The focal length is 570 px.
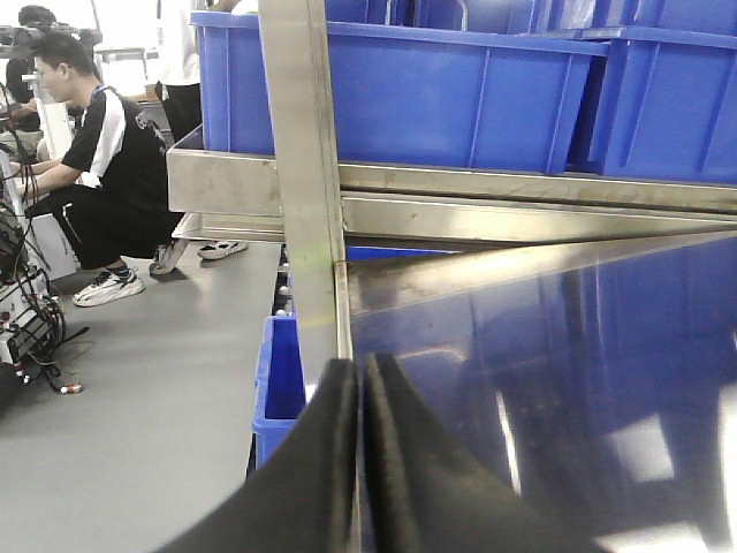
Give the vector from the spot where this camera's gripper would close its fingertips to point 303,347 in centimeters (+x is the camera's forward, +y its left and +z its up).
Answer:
(55.4, 6.1, -8.4)

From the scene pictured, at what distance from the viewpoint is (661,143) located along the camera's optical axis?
68.7cm

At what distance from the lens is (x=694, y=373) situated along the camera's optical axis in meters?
0.405

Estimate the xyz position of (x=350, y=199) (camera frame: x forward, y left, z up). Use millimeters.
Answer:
(637, 5, 58)

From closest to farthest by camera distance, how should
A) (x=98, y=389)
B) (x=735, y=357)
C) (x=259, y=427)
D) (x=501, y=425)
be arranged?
1. (x=501, y=425)
2. (x=735, y=357)
3. (x=259, y=427)
4. (x=98, y=389)

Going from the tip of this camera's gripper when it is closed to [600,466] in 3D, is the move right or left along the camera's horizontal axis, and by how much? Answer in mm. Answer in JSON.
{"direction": "right", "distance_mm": 137}

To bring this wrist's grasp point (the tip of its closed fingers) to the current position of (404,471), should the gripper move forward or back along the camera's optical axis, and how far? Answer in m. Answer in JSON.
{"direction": "back", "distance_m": 0.044}

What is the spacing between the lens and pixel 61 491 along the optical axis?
1.568 m

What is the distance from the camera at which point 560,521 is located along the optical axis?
285mm

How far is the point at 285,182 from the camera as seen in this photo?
618mm

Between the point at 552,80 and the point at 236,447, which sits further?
the point at 236,447

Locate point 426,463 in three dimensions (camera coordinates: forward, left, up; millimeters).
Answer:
(78, -10, -29)

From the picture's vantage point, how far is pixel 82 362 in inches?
85.15

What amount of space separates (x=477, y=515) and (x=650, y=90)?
0.711m

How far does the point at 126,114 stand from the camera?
8.217 feet

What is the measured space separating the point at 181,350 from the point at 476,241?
1.780 meters

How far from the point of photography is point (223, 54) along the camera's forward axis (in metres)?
0.654

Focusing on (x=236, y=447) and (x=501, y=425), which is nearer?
(x=501, y=425)

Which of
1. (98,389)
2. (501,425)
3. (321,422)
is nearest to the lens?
(321,422)

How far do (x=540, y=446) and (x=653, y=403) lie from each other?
94 mm

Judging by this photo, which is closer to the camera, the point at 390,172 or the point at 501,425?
the point at 501,425

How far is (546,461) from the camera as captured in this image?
0.325 metres

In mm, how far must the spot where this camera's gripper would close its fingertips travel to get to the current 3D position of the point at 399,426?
33

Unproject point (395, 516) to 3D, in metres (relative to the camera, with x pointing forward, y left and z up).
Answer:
(0.078, -0.006, -0.036)

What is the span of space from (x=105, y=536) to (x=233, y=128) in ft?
3.988

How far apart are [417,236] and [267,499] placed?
1.946 ft

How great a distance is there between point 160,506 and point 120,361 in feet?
2.616
